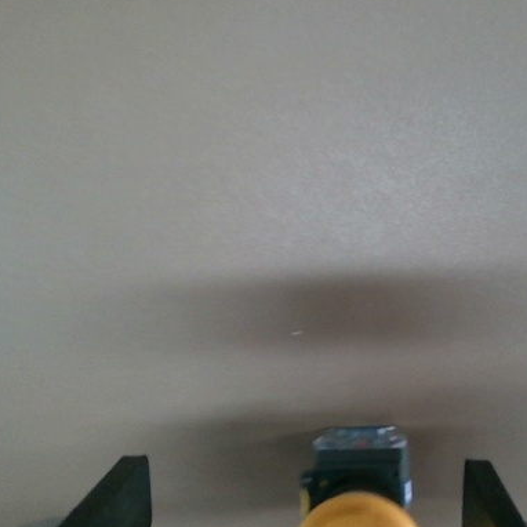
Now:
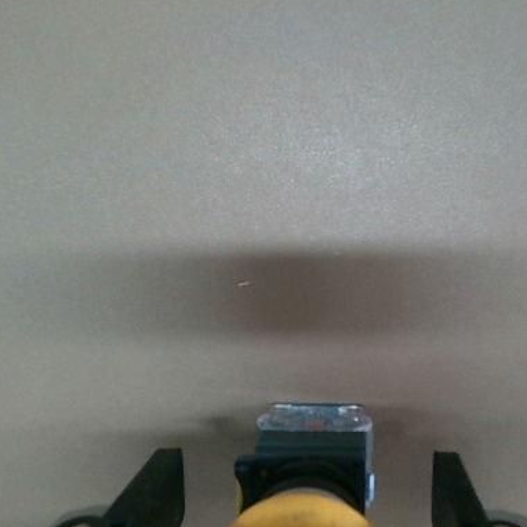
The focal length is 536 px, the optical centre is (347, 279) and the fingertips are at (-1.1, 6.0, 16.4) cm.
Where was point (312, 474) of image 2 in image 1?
[361, 481]
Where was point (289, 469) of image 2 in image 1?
[342, 478]
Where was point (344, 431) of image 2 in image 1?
[383, 448]
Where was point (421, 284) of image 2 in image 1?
[441, 303]
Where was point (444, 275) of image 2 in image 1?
[460, 296]
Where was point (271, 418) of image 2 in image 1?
[325, 440]
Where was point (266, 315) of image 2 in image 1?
[309, 329]
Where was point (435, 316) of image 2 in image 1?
[454, 331]
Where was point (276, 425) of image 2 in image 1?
[330, 445]
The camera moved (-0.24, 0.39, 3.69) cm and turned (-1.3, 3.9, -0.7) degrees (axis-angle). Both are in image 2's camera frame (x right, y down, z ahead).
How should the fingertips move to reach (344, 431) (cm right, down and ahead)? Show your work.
In image 1: (383, 448)
Lens distortion: small
With the camera's turn undone = (383, 448) rotated by (1.3, -3.9, 0.7) degrees = (344, 435)
Shift in y = 435 − 431 = 4 px, too small to triangulate
Depth by eye ≈ 16.8 cm
Right of the camera = (x − centre x) × depth ÷ focal length = (344 − 347) × 16.8 ÷ 536 = -0.1 cm
Down from the camera = (y − centre y) × depth ÷ focal length = (431 − 279) × 16.8 ÷ 536 = 4.8 cm
From the fingertips = (right, down, depth) − fingertips = (-0.1, 4.8, 16.8) − (-1.1, 6.0, 16.4) = (1.0, -1.2, 0.4) cm
Between the fingers? maybe
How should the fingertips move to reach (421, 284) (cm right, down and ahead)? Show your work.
In image 1: (441, 303)
Lens distortion: small
With the camera's turn undone = (441, 303) rotated by (1.3, -3.9, 0.7) degrees = (403, 292)
Shift in x = 403 − 421 = -18 px
Pixels from centre = 403 − 347 = 56 px
Depth = (focal length × move right − pixels from centre × move ahead) ÷ shift = (536 × (-0.24) − 56 × 3.69) ÷ (-18) = (-128.64 − 206.64) ÷ (-18) = -335.28 ÷ (-18) = 18.6 cm
Right of the camera = (x − centre x) × depth ÷ focal length = (421 − 347) × 18.6 ÷ 536 = 2.6 cm
Down from the camera = (y − centre y) × depth ÷ focal length = (284 − 279) × 18.6 ÷ 536 = 0.2 cm
From the fingertips = (right, down, depth) − fingertips = (2.6, 0.2, 18.6) − (-1.1, 6.0, 16.4) = (3.7, -5.8, 2.2) cm
Between the fingers? no
